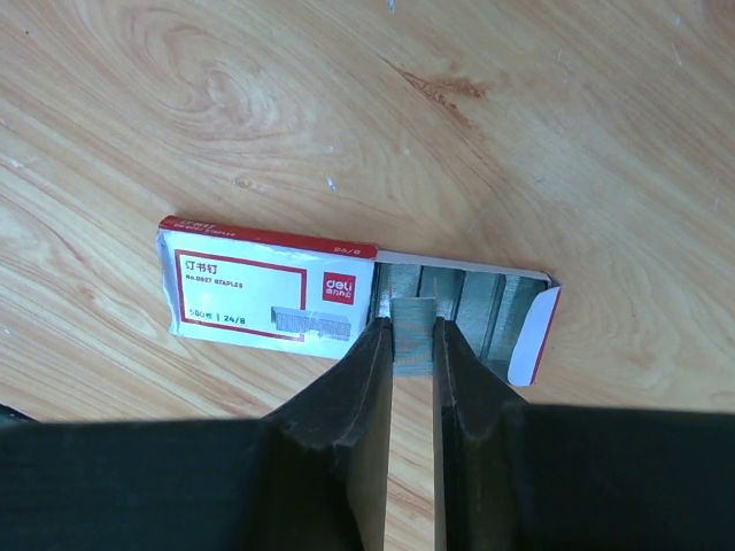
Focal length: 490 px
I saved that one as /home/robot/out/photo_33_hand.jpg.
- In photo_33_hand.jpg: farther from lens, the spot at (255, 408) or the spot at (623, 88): The spot at (255, 408)
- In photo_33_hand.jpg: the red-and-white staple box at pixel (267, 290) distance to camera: 16 cm
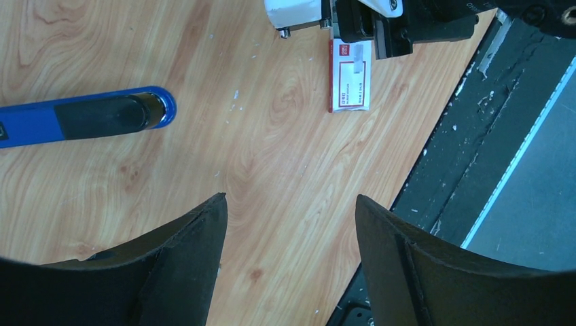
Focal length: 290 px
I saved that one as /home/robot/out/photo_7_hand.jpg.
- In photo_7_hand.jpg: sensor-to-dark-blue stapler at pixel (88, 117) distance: 20 cm
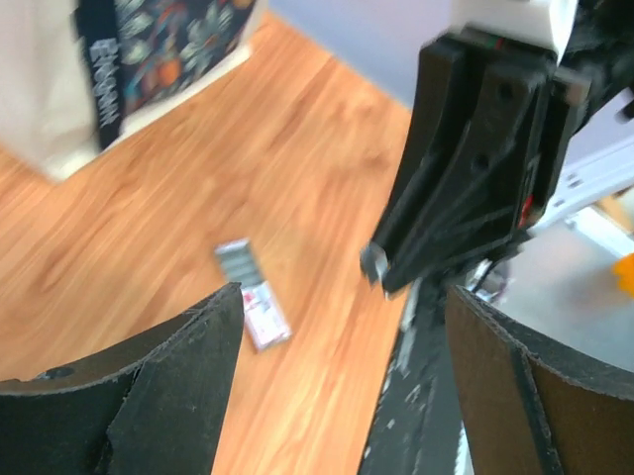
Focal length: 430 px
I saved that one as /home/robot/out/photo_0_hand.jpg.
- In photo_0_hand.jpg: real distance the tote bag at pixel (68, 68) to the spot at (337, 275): 35 cm
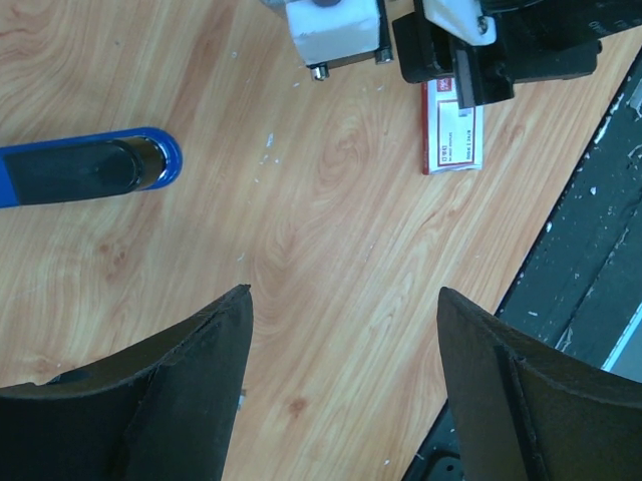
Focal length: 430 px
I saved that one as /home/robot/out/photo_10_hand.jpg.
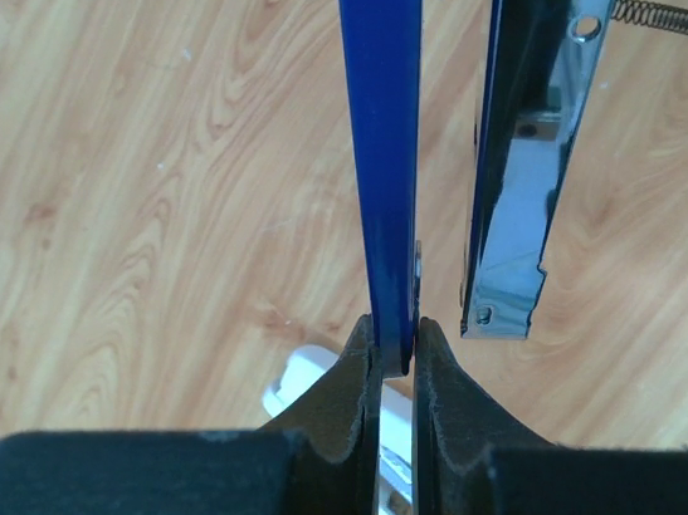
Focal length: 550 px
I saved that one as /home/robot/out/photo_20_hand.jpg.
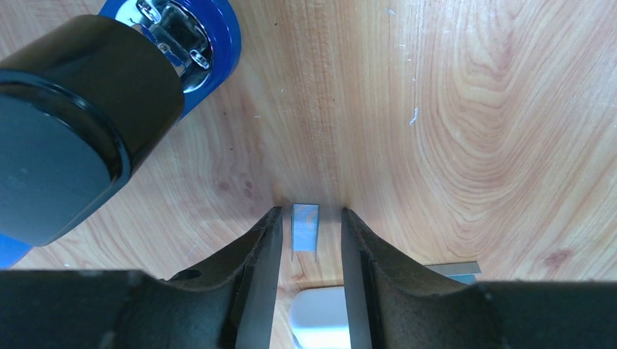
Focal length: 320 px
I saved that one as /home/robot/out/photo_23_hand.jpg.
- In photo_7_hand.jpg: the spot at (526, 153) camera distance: 36 cm
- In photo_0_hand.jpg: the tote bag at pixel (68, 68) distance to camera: 38 cm
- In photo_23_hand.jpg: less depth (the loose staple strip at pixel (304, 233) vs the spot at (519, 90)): The spot at (519, 90)
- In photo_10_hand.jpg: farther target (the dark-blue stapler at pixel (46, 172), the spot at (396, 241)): The spot at (396, 241)
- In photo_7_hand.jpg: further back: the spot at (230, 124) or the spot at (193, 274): The spot at (230, 124)
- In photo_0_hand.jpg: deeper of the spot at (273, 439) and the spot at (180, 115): The spot at (180, 115)
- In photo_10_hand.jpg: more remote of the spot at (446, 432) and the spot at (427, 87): The spot at (446, 432)
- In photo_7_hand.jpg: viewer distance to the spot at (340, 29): 16 cm
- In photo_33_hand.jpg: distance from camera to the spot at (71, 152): 16 cm
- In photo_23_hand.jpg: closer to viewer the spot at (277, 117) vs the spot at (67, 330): The spot at (67, 330)
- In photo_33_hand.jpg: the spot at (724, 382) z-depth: 16 cm
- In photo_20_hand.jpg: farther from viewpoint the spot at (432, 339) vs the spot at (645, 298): The spot at (645, 298)
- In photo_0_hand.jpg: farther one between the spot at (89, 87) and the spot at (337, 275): The spot at (337, 275)
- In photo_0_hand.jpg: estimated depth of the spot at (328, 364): 49 cm
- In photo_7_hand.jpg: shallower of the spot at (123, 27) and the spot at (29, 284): The spot at (29, 284)
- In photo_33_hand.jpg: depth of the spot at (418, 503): 21 cm
